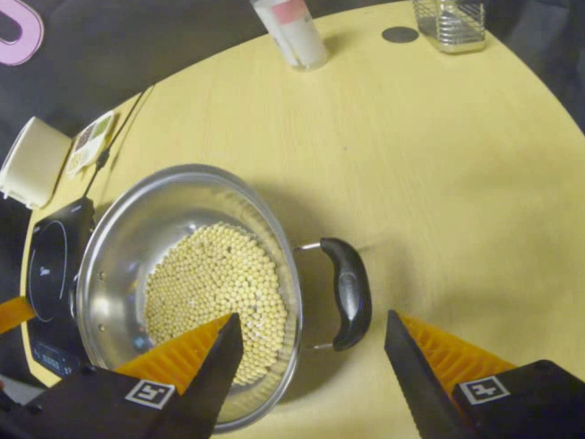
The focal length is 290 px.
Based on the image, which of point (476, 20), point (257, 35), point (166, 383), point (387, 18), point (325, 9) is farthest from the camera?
point (257, 35)

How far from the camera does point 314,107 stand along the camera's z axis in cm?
32.0

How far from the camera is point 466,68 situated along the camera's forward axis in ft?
0.853

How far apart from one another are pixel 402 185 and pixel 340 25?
0.367 metres

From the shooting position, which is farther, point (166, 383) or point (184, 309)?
point (184, 309)

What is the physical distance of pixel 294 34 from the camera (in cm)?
28.8

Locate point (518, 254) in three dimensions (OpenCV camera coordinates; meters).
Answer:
(0.185, 0.037, 0.182)

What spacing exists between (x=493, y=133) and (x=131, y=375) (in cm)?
34.0

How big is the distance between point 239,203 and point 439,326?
0.199 meters

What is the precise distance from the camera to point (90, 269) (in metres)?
0.264

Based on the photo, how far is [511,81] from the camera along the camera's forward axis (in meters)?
0.231

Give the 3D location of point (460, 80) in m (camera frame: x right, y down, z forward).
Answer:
(0.198, -0.186, 0.258)

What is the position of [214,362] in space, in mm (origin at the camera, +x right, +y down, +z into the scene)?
(-33, 67, 101)

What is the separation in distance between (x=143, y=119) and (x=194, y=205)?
0.353 meters

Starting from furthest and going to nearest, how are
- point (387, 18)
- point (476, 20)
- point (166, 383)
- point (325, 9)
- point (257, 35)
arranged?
point (257, 35) → point (325, 9) → point (387, 18) → point (476, 20) → point (166, 383)

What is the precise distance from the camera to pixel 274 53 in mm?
408

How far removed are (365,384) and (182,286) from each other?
0.708 ft

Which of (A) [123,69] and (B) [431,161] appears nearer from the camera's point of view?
(B) [431,161]

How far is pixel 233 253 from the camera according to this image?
0.929 ft

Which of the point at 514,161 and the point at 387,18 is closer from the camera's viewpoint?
the point at 514,161

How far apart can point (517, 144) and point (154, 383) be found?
0.334 metres

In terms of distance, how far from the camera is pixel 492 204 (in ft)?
0.674

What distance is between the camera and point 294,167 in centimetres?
29.8
